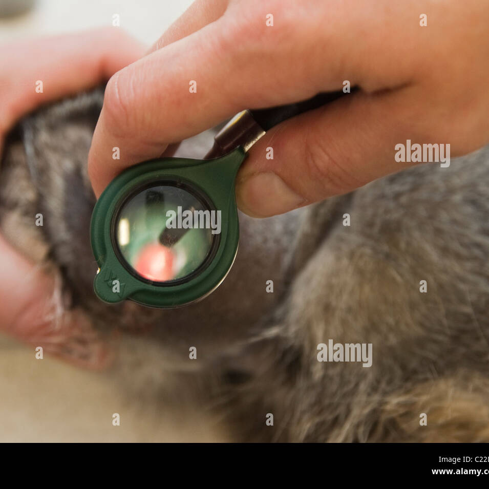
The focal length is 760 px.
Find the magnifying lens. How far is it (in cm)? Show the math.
Location: (178, 217)
Opposite edges: (102, 299), (352, 89)
Span in the image = √((352 - 102)² + (299 - 89)²) = 326 px
Actual span ≈ 8.7 cm
Distance = focal length × actual span / span in the image = 760 × 8.7 / 326 = 20.3 cm
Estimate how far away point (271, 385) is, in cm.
29.6
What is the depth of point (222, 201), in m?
0.20
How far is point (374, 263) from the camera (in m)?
0.27
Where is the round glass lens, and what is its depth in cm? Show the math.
Location: (166, 232)
Opposite edges: (116, 241), (220, 222)
Span in the image = √((220 - 116)² + (241 - 222)²) = 106 px
Actual span ≈ 2.9 cm
Distance = focal length × actual span / span in the image = 760 × 2.9 / 106 = 20.8 cm
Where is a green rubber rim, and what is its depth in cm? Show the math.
Location: (167, 171)
Opposite edges: (104, 300), (240, 148)
Span in the image = √((240 - 104)² + (300 - 148)²) = 204 px
Actual span ≈ 5.4 cm
Distance = focal length × actual span / span in the image = 760 × 5.4 / 204 = 20.1 cm
